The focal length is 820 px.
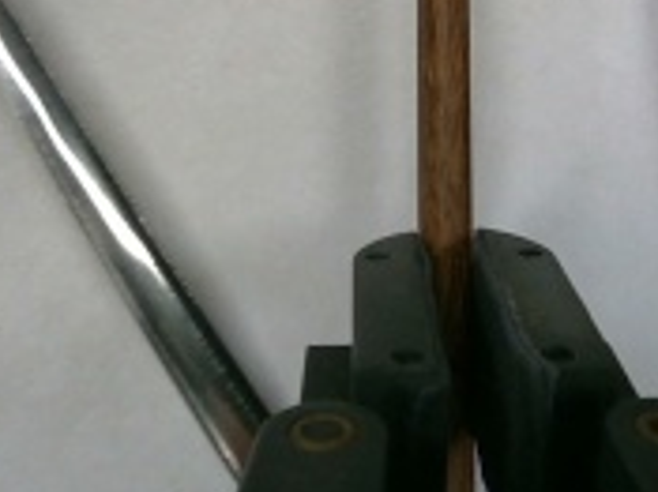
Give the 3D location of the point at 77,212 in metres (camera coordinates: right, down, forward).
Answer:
(-0.036, -0.005, 0.121)

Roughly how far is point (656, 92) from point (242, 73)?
0.206 ft

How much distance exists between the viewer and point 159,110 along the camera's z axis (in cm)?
12.2

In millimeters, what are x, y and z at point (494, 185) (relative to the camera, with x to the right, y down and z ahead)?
(25, -9, 122)

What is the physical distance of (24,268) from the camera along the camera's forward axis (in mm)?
122

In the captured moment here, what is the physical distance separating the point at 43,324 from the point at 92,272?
0.034 feet

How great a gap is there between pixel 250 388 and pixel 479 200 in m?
0.04

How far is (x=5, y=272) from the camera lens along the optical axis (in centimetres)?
12.2

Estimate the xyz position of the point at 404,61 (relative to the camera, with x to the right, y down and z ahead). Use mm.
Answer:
(11, -28, 122)

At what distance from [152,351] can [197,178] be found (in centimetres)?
2.6

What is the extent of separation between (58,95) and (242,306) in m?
0.04

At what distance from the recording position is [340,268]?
4.80 inches

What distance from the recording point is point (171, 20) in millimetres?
122

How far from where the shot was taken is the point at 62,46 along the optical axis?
12.2 centimetres

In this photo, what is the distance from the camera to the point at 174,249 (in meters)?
0.12

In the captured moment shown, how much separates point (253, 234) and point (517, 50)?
4.8cm

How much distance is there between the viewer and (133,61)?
0.399 feet

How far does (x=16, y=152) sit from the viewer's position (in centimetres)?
12.2
